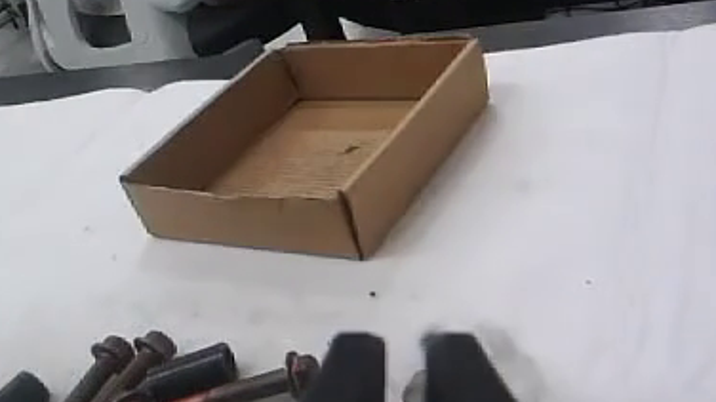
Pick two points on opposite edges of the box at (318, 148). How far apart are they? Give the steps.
Actual size: about 16.6 cm
Opposite edges: (155, 148), (454, 148)
Size in pixels = 454 - 155 = 299 px
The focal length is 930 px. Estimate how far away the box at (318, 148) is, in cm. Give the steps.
Depth = focal length * actual size / size in pixels = 930 * 16.6 / 299 = 51.6 cm
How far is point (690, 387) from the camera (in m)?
0.33
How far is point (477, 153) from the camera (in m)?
0.51
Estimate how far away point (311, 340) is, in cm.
41.0
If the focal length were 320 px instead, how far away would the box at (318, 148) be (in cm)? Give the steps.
Depth = focal length * actual size / size in pixels = 320 * 16.6 / 299 = 17.8 cm
